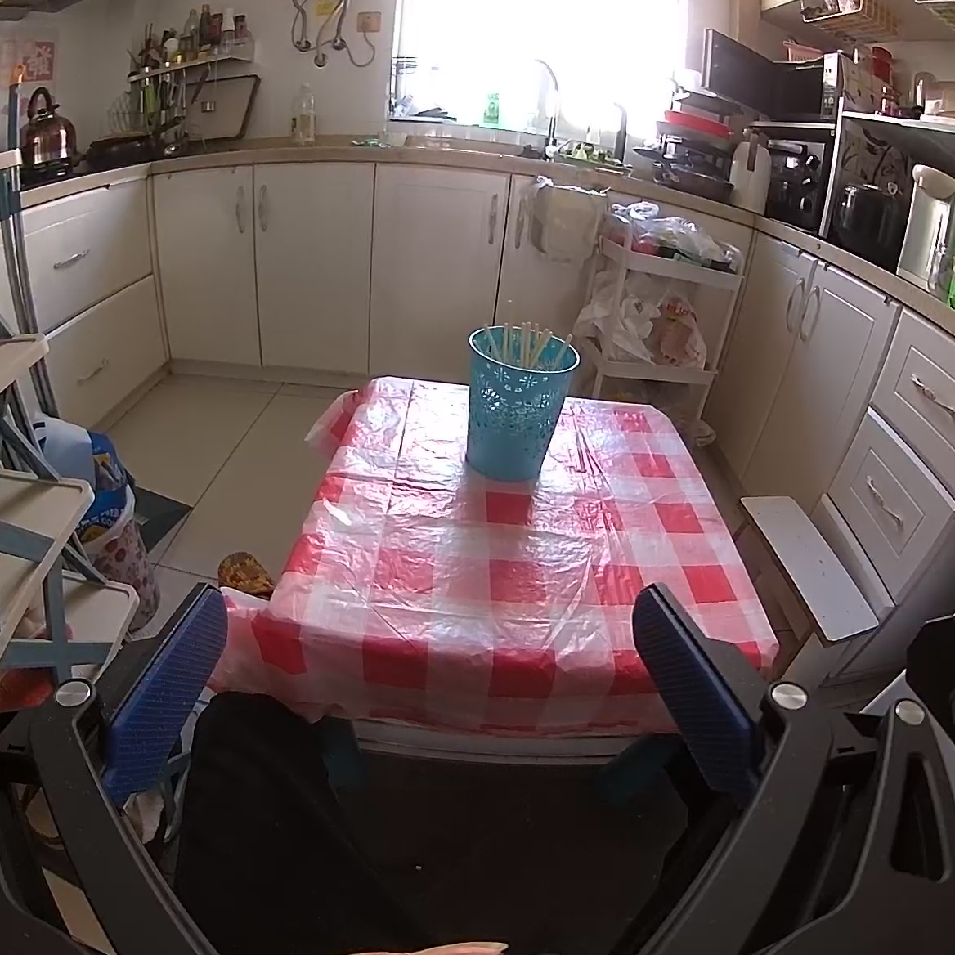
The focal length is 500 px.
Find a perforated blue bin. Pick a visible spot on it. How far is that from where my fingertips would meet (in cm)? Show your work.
Where the fingertips would meet: pixel (426, 577), depth ≈ 13.1 cm
Perforated blue bin: pixel (514, 407), depth ≈ 55.9 cm
Forward = object depth - fingertip depth = 55.9 - 13.1 = 42.8 cm
Right of the fingertips ≈ 9.9 cm
Down from the fingertips ≈ -7.8 cm
Total distance = sqrt(forward^2 + right^2 + down^2) = sqrt(42.8^2 + 9.9^2 + (-7.8)^2) = 44.6 cm
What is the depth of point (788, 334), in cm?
102.6
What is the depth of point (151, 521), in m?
1.07
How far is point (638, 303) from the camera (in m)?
1.14
